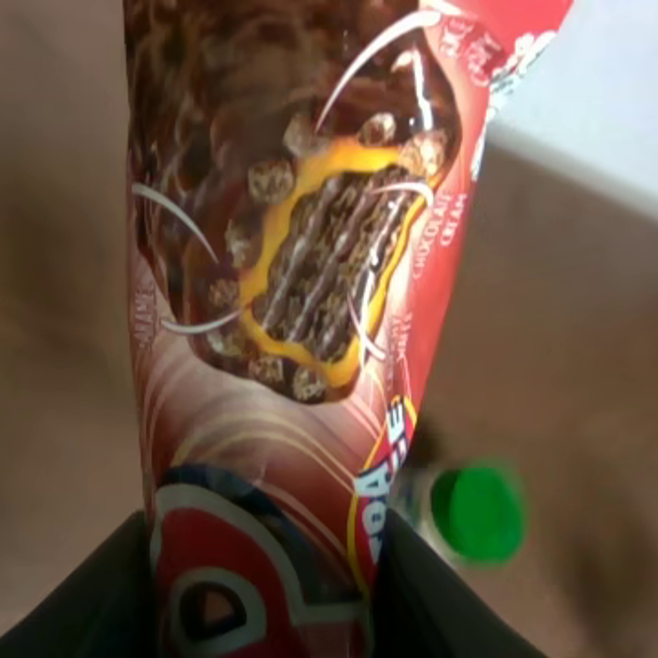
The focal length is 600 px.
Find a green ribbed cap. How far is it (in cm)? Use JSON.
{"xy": [477, 501], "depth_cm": 39.0}
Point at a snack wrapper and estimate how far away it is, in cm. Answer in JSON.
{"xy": [315, 103], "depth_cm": 6.6}
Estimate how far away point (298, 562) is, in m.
0.07
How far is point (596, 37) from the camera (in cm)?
56.2
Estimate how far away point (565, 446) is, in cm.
56.9
